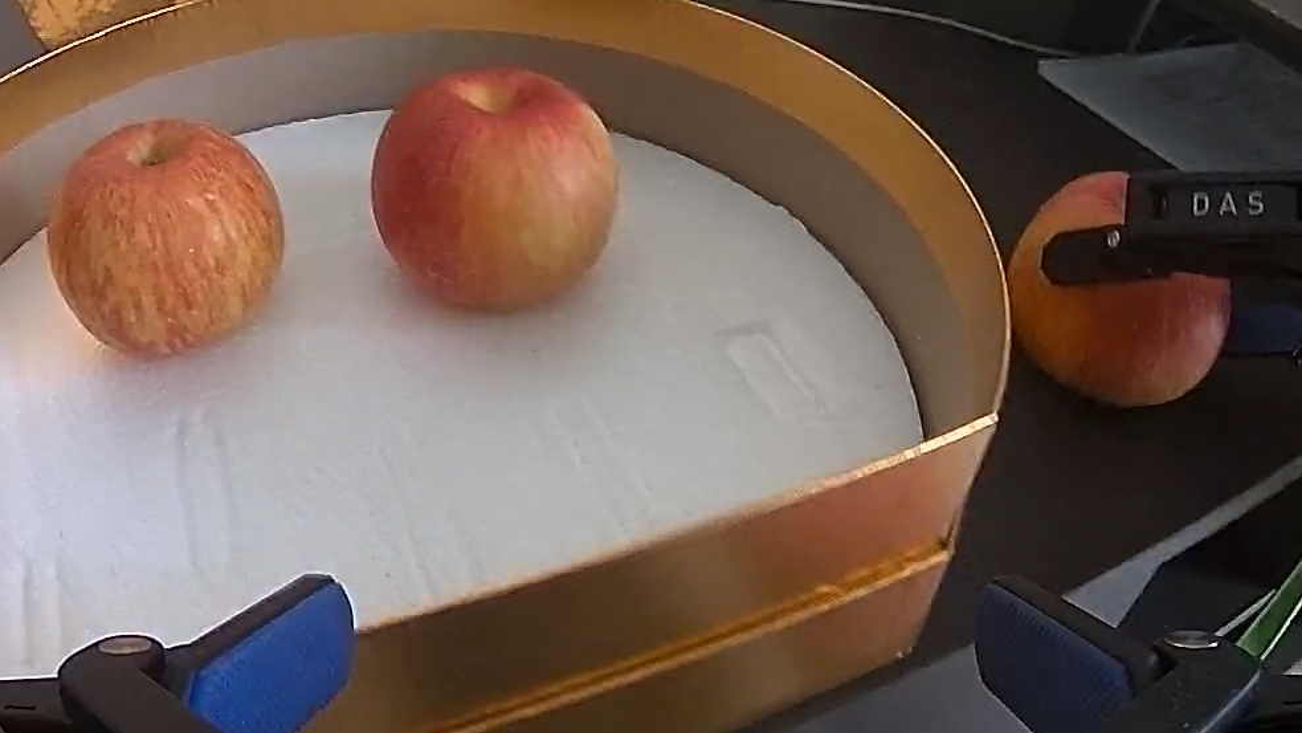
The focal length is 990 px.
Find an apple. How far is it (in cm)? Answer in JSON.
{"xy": [497, 174], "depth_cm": 28.2}
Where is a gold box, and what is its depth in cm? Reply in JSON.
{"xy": [505, 700], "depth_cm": 18.1}
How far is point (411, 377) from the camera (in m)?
0.299
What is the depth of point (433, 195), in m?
0.284
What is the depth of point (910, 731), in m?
0.247
